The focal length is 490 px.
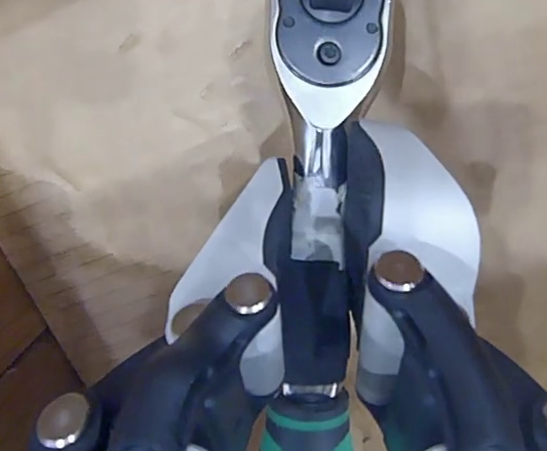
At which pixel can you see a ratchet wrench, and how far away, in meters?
[334,29], 0.115 meters

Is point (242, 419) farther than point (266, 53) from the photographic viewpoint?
No

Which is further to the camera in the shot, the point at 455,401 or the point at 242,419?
the point at 242,419

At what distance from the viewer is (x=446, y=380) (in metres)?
0.073

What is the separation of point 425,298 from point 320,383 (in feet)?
0.158

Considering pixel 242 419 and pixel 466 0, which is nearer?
pixel 242 419

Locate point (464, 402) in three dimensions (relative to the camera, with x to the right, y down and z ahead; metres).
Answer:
(0.026, 0.025, 0.069)

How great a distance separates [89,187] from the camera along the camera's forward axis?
0.178m

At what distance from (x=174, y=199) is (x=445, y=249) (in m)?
0.105

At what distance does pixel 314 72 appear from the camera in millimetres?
116

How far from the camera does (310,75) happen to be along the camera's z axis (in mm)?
116

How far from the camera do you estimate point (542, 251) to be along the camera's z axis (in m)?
0.164

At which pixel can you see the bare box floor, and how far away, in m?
(108, 29), 0.155 m

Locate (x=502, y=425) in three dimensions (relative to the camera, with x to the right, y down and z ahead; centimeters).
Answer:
(2.9, 2.7, 6.5)

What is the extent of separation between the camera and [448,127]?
15.1 cm

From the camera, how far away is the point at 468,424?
6.6 centimetres

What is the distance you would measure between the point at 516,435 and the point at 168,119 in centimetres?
13.3

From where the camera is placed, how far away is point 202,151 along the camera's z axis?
166mm

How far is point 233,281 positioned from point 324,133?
4.6cm
